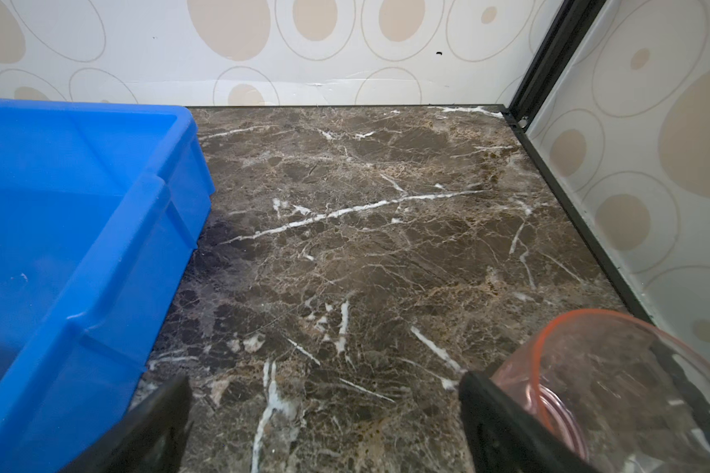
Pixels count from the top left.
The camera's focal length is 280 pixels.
[INFO] gripper lateral delta to the plastic bin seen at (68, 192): left by 11 inches
